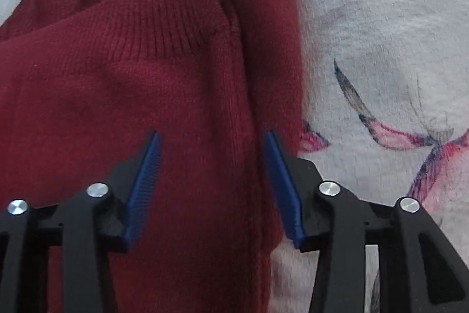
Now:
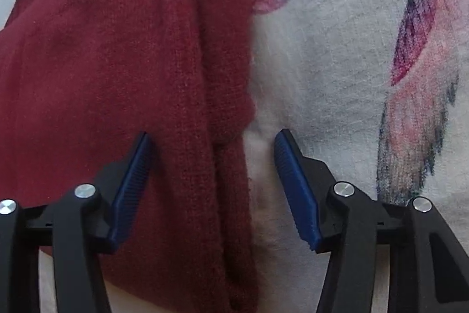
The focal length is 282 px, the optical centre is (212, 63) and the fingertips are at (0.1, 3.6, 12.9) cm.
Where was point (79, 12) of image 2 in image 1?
[103, 86]
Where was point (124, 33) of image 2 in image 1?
[167, 139]
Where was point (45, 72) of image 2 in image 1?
[51, 134]
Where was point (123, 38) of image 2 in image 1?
[165, 144]
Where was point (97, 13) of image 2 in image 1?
[133, 104]
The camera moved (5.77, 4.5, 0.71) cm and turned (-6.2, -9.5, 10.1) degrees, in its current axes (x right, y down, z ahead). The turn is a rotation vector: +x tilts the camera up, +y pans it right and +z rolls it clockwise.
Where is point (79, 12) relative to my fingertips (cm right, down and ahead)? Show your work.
In image 1: (103, 86)
Lens distortion: too large to triangulate
Estimated depth: about 19.1 cm
Right of the camera: about -9.9 cm
Down from the camera: about -3.8 cm
Offset = (right, down, depth) - fingertips = (-9.9, -3.8, 19.1) - (0.1, 3.6, 12.9) = (-10.0, -7.4, 6.2) cm
Between the fingers? no
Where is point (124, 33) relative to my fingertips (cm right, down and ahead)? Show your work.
In image 1: (167, 139)
Lens distortion: small
Corrected for the turn = (167, 139) rotated by (6.2, 9.5, -10.1) degrees = (225, 109)
Shift in x = 225 - 124 = 101 px
Pixels from centre = 225 - 212 = 13 px
Depth = (focal length * move right - pixels from centre * move ahead) / shift = (282 * 5.77 - 13 * 0.71) / 101 = (1627.14 - 9.23) / 101 = 1617.91 / 101 = 16.0 cm
Right of the camera: about -5.2 cm
Down from the camera: about -1.8 cm
Offset = (right, down, depth) - fingertips = (-5.2, -1.8, 16.0) - (0.1, 3.6, 12.9) = (-5.3, -5.4, 3.1) cm
Between the fingers? no
